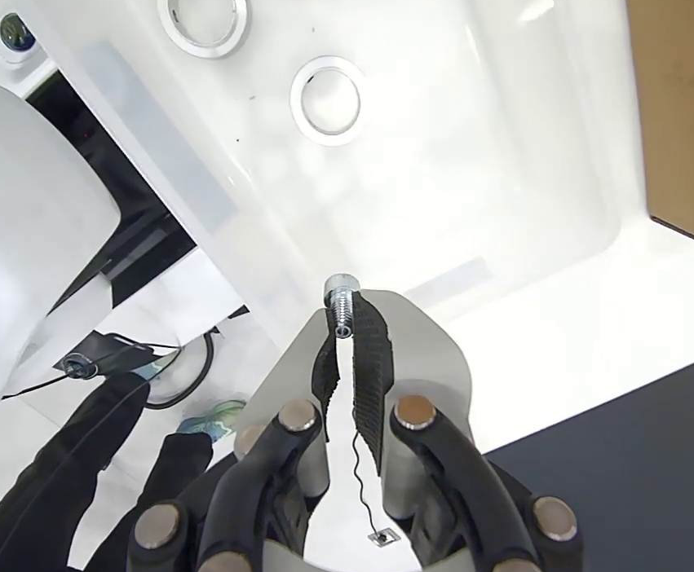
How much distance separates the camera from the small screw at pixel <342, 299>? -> Looking through the camera, the small screw at pixel <342, 299> is about 4.9 inches away.
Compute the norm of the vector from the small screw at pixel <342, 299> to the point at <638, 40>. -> The actual distance between the small screw at pixel <342, 299> and the point at <638, 40> is close to 10.2 inches.
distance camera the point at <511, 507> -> Measured from the camera, the point at <511, 507> is 2.5 inches away.
